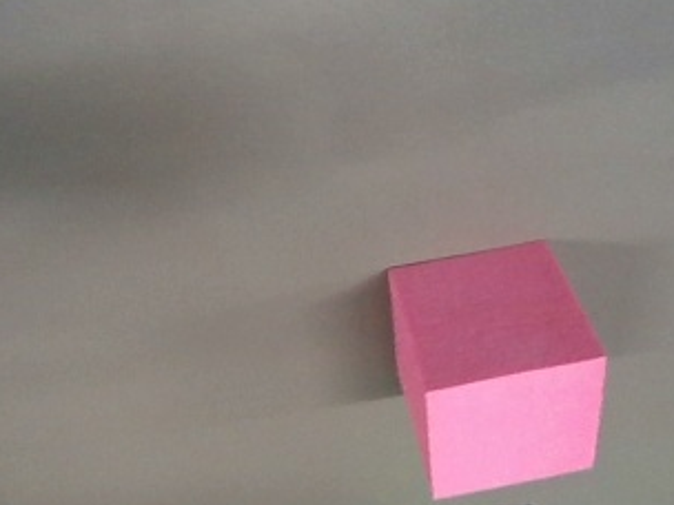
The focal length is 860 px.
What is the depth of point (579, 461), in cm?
30.5
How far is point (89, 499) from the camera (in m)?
0.377
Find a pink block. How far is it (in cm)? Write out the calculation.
Location: (502, 359)
Opposite edges: (480, 253), (524, 481)
Span in the image = √((524 − 480)² + (481 − 253)²) = 232 px
Actual span ≈ 8.2 cm
Depth = focal length × actual span ÷ span in the image = 860 × 8.2 ÷ 232 = 30.4 cm
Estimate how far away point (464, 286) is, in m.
0.303
